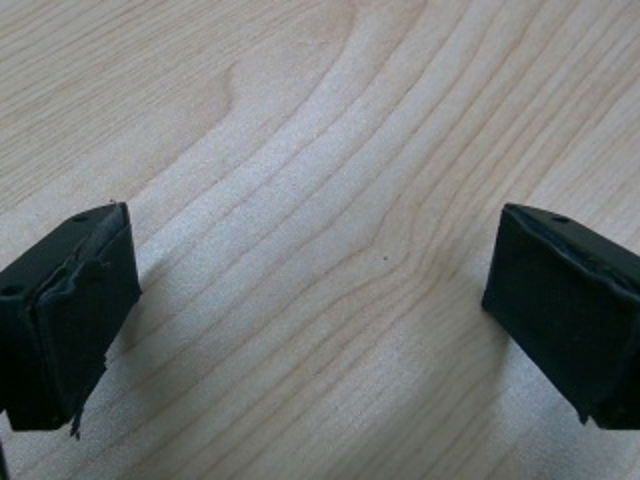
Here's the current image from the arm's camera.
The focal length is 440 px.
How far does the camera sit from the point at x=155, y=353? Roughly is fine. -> 9 centimetres.
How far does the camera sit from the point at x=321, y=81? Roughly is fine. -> 13 centimetres.
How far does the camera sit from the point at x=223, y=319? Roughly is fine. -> 10 centimetres.
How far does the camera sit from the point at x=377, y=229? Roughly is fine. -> 11 centimetres.
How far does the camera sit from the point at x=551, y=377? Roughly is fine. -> 8 centimetres.
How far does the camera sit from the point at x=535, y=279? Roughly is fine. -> 8 centimetres.
